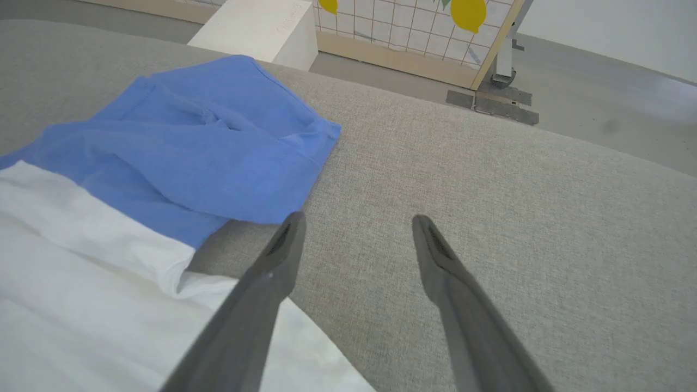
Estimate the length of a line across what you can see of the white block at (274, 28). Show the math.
Real size ≈ 26.3 cm
Endpoints: (212, 15), (316, 37)
Size in pixels = √((316 - 212)² + (37 - 15)²) = 106 px
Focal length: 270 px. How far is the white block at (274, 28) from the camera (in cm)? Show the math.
Depth = focal length · real size / size in pixels = 270 · 26.3 / 106 = 67.0 cm
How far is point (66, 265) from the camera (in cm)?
15.4
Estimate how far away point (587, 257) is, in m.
0.196
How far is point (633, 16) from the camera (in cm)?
61.8
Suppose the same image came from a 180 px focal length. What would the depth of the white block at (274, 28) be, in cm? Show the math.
Depth = focal length · real size / size in pixels = 180 · 26.3 / 106 = 44.7 cm
